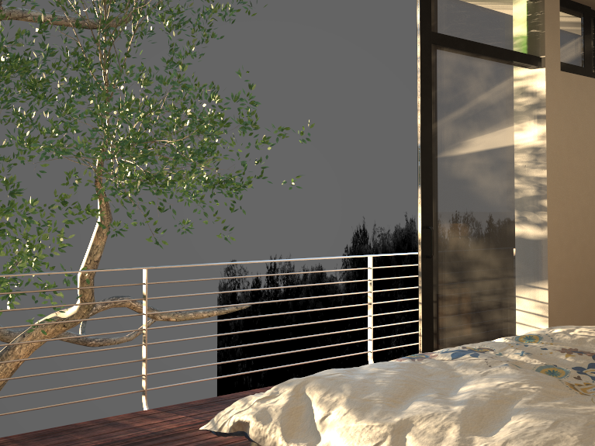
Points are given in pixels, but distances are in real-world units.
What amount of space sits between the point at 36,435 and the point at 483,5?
329 centimetres

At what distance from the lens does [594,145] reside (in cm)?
451

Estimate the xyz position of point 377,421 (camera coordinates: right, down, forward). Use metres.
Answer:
(0.19, 0.48, 1.68)

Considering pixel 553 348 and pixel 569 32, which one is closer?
pixel 553 348

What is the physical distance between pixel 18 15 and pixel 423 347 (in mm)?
9065

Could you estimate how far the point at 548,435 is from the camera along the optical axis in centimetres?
143

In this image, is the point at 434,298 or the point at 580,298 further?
the point at 580,298

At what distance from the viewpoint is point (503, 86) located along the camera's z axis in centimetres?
399

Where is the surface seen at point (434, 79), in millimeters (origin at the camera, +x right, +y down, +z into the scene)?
(739, -776, 3643)

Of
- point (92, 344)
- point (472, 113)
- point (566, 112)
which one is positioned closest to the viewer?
point (472, 113)

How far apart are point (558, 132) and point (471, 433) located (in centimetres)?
319

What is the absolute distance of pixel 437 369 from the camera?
6.99 feet

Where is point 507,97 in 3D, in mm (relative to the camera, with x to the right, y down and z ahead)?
(1259, -751, 4014)

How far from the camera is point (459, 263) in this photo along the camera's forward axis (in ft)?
12.4

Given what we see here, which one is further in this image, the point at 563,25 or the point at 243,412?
the point at 563,25

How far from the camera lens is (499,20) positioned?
13.0 ft

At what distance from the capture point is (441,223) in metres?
3.69

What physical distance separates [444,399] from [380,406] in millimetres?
168

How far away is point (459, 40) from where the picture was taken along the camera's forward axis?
3.75 meters

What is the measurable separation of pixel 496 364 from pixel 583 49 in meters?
3.16

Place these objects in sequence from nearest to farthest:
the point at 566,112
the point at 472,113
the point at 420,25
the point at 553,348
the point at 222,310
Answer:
the point at 553,348
the point at 420,25
the point at 472,113
the point at 566,112
the point at 222,310

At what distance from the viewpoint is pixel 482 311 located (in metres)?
3.89

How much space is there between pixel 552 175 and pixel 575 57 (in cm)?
86
